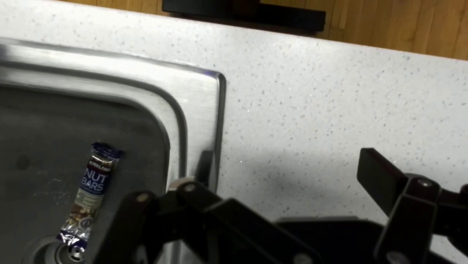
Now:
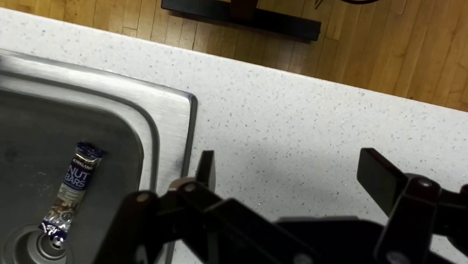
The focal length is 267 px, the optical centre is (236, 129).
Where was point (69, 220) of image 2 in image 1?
[89, 228]
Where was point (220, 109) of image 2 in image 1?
[251, 86]
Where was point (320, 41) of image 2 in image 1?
[326, 31]
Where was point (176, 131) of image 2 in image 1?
[204, 115]
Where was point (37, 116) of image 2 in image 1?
[48, 119]
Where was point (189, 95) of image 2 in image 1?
[216, 73]
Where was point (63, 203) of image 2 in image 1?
[81, 210]
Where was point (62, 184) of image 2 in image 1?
[79, 190]
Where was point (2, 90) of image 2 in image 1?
[10, 85]
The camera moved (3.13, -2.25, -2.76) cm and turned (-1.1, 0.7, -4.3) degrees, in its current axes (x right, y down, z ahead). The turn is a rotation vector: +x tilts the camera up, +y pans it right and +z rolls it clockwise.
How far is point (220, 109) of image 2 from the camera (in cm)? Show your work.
In image 1: (251, 86)
Lens distortion: small
Without the rotation = (251, 86) rotated by (1.1, -0.7, 4.3) degrees = (251, 82)
Disparity in x = 251 - 220 = 31 px
Pixels from centre = 251 - 236 = 15 px
Depth = (focal length * move right - pixels from centre * move ahead) / disparity = (267 * 3.13 - 15 * (-2.76)) / 31 = (835.71 - (-41.4)) / 31 = 877.11 / 31 = 28.3 cm
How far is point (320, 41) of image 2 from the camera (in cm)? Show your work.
In image 1: (326, 31)
Lens distortion: small
Without the rotation = (326, 31) rotated by (1.1, -0.7, 4.3) degrees = (330, 33)
Disparity in x = 330 - 320 = 10 px
Pixels from centre = 330 - 236 = 94 px
Depth = (focal length * move right - pixels from centre * move ahead) / disparity = (267 * 3.13 - 94 * (-2.76)) / 10 = (835.71 - (-259.44)) / 10 = 1095.15 / 10 = 109.5 cm
